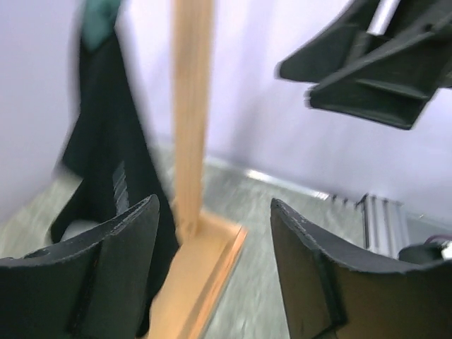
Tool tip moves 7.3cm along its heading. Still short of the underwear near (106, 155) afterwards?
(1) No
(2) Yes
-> 1
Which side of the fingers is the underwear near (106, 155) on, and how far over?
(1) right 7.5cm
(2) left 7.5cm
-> 2
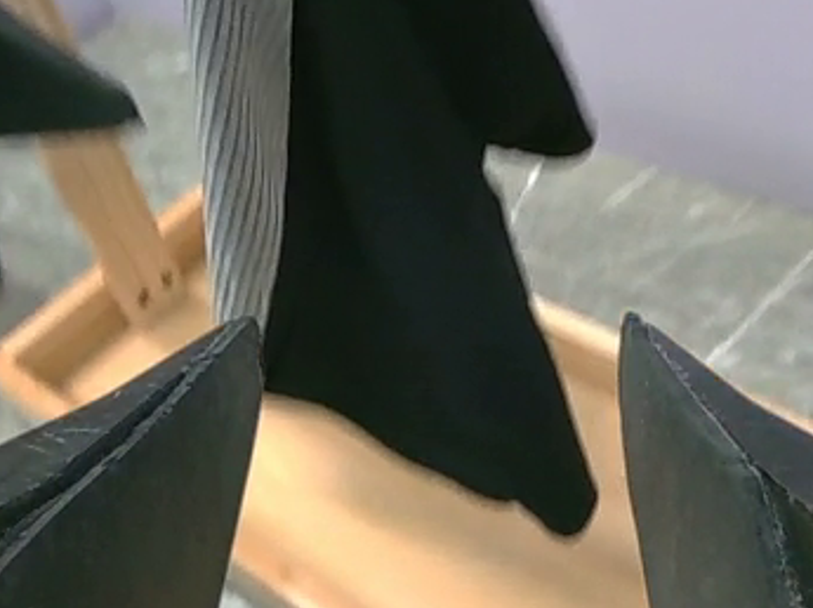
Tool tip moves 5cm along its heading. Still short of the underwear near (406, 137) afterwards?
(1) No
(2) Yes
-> 2
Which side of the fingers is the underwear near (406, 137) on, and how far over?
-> Left 1.3cm
